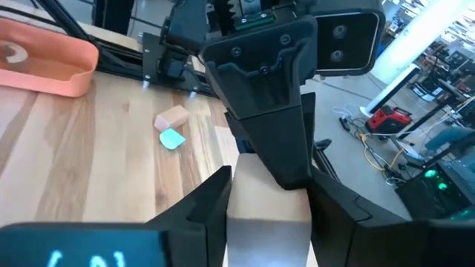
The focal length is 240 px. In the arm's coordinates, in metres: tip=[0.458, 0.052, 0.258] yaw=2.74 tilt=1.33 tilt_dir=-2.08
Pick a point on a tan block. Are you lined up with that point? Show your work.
Tan block: pixel (172, 118)
Spot straight below the gripper: (264, 176)
Gap right in the picture ≈ -0.063 m
Gap up in the picture ≈ 0.311 m
Picture right, in the arm's axes = (cos(yaw), sin(yaw)) = (cos(2.74), sin(2.74)) = (-0.920, 0.391)
Picture up, in the arm's axes = (-sin(yaw), cos(yaw)) = (-0.391, -0.920)
Move = gap right × picture right + gap up × picture up = -0.063 × (-0.920, 0.391) + 0.311 × (-0.391, -0.920) = (-0.064, -0.311) m
Target = tip + move = (0.458, 0.052) + (-0.064, -0.311) = (0.394, -0.259) m
Distance to move = √((-0.064)² + (-0.311)²) = 0.318 m
Lined up (within 0.02 m)? 0.318 ≥ 0.02, so no
